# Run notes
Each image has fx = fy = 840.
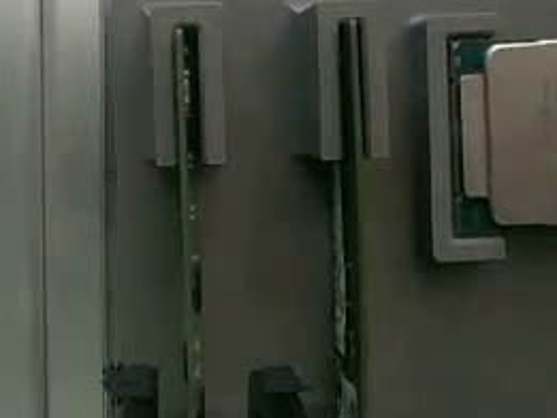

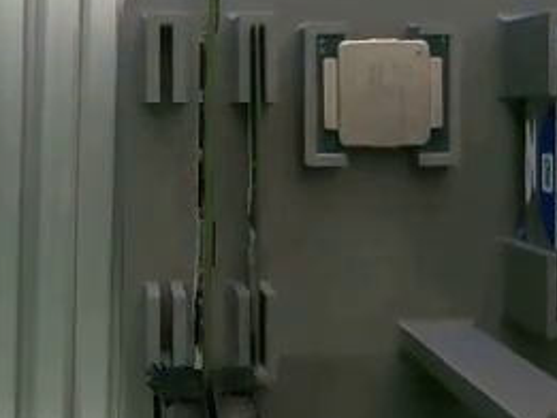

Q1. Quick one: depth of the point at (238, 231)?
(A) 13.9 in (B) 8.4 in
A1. A

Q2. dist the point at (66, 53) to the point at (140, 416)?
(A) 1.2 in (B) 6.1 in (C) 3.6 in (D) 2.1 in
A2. B

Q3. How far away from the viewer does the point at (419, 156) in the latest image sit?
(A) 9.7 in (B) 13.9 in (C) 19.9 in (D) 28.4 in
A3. B

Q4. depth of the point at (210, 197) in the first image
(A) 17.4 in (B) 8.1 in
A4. B

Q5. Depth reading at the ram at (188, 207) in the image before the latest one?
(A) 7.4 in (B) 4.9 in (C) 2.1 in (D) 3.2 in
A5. A

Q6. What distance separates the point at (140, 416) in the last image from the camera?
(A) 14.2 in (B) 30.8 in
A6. A

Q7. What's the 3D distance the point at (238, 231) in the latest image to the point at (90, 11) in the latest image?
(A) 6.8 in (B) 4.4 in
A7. B

